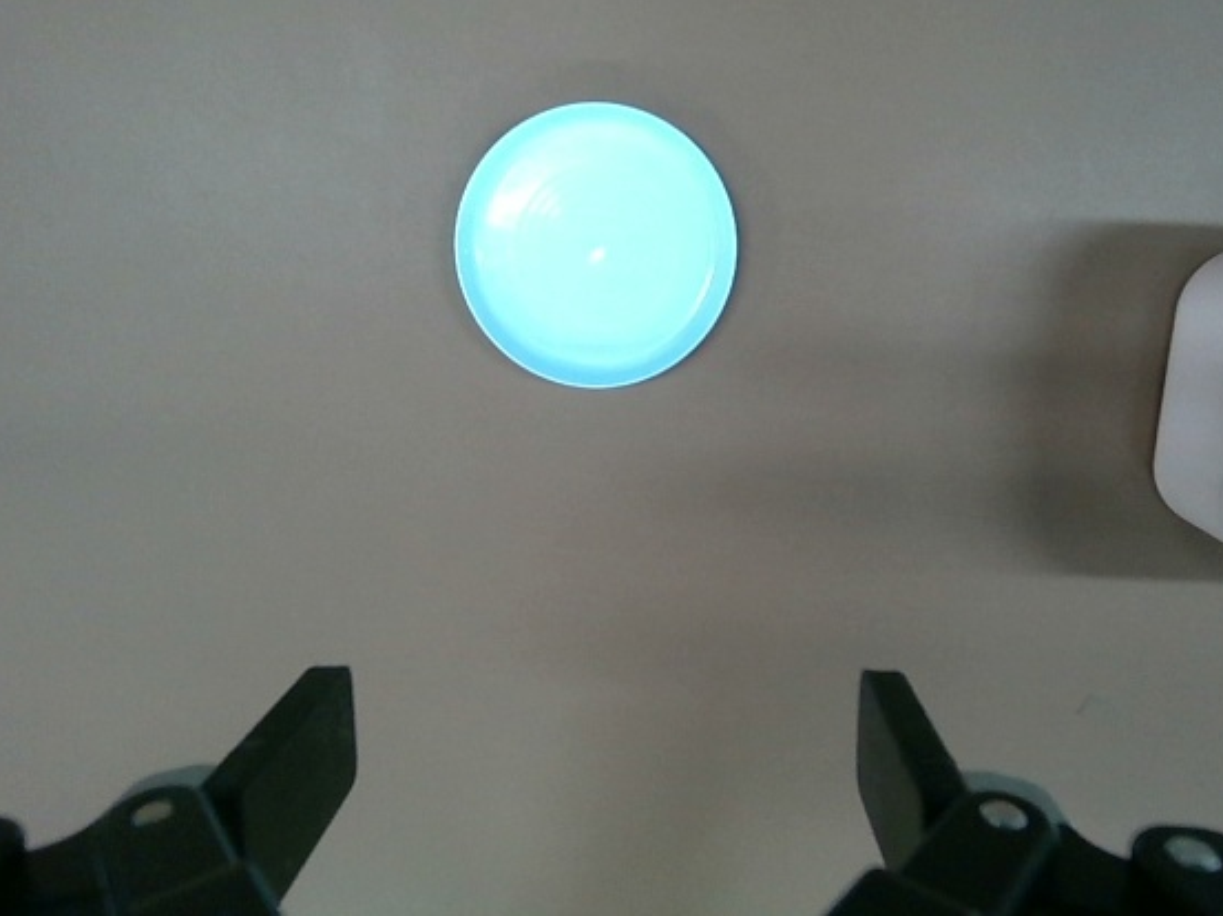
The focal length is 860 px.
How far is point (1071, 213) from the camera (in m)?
0.593
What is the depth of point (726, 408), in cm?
60.7
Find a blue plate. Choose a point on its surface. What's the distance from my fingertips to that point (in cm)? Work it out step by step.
Where the fingertips would meet: pixel (605, 718), depth ≈ 16.4 cm
Blue plate: pixel (596, 224), depth ≈ 57.6 cm
Ahead = object depth - fingertip depth = 57.6 - 16.4 = 41.2 cm
Right of the fingertips ≈ -3.2 cm
Down from the fingertips ≈ -17.6 cm
Distance = sqrt(ahead^2 + right^2 + down^2) = sqrt(41.2^2 + (-3.2)^2 + (-17.6)^2) = 44.9 cm
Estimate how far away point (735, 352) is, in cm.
60.1
